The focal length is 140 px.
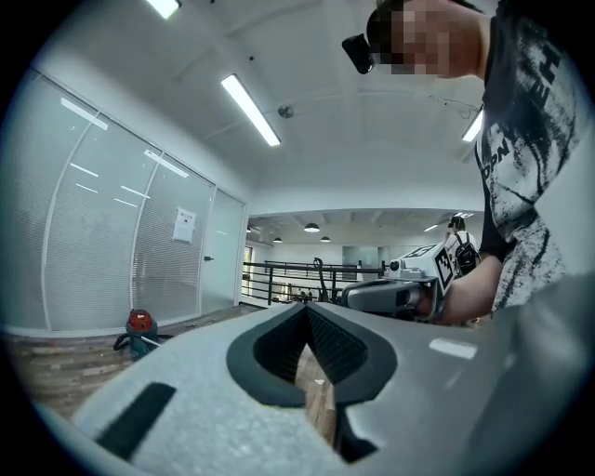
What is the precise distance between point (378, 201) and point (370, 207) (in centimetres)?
22.8

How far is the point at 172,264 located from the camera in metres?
1.593

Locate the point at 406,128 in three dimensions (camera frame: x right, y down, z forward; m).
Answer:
(2.178, -2.178, 1.988)

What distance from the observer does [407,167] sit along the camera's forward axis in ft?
7.894

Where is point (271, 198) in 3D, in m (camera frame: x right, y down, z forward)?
(-0.648, -0.905, 3.255)

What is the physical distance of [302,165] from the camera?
3145 millimetres

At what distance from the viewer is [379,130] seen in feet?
7.310

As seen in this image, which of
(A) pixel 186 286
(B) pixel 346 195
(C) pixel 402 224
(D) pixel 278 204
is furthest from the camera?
(C) pixel 402 224

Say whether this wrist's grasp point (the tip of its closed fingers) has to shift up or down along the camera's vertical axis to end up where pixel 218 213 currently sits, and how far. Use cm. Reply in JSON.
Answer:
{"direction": "up", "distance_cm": 49.3}

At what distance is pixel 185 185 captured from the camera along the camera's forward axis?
1.743 meters

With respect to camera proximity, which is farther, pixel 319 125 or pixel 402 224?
pixel 402 224

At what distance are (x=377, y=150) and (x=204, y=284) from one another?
14.739 ft

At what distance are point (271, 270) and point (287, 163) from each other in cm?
262.3

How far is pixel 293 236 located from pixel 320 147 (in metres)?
3.334

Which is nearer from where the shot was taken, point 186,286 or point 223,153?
point 186,286

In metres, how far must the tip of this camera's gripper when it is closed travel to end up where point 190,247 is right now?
2.487

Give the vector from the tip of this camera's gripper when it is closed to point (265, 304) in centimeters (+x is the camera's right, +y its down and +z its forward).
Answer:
(-75.0, 146.1, 276.4)

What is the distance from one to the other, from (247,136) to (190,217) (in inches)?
78.75

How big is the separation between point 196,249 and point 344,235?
14.824 ft

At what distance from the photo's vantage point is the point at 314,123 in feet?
7.449

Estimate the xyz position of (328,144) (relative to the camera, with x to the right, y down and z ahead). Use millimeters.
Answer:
(668, -2072, 2799)

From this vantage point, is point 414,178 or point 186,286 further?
point 414,178

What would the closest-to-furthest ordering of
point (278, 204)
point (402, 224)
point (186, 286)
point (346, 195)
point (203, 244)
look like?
point (186, 286), point (203, 244), point (346, 195), point (278, 204), point (402, 224)

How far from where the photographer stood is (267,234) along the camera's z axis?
529.1 centimetres

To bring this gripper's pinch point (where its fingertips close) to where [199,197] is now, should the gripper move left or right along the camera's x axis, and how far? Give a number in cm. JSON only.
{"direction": "left", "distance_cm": 167.3}

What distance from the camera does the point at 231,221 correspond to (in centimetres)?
284.1

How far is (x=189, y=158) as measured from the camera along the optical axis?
170.4cm
